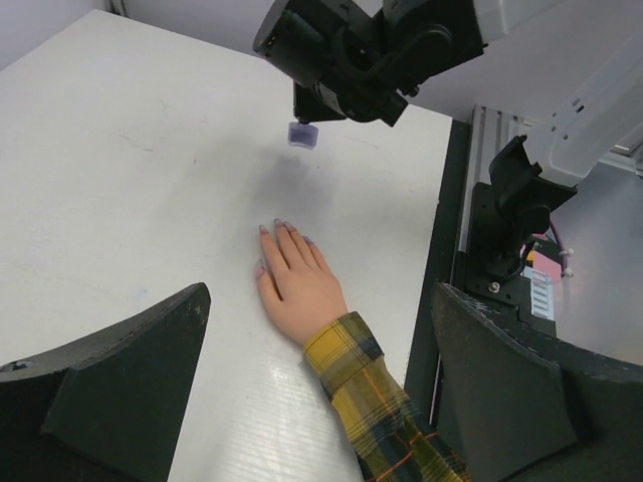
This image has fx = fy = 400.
Input: Measure the bottle at (302, 134) to point (292, 406), straight line. Measure in centimetres. A rough figure will do. Leave out the unit.
Output: 32
Input: What's the distance to point (514, 305) from the camera position in centimetres? A rough figure will do. Leave out the unit.
Output: 48
Input: Is the bottle at (302, 134) farther from the camera than point (292, 406), or is it the other way around?
Output: bottle at (302, 134)
Input: Give the depth of point (565, 218) relative to the camera. Measure in centimetres. A rough figure will do. Leave out the unit.
Output: 58
Input: Estimate the distance from the camera to point (604, 231). Measure in centimetres. A rough figure will do. Leave out the unit.
Output: 58
Input: Could you figure out which of point (36, 320) and point (148, 114) is farther away?
Output: point (148, 114)
Input: Guess how far point (482, 162) is from the lens. Measure in centimetres. A rough figure will do. Leave out the unit.
Output: 63
Input: How far are point (36, 320) and point (514, 305) from each other in centimetres? A rough figure will do. Leave out the unit.
Output: 53
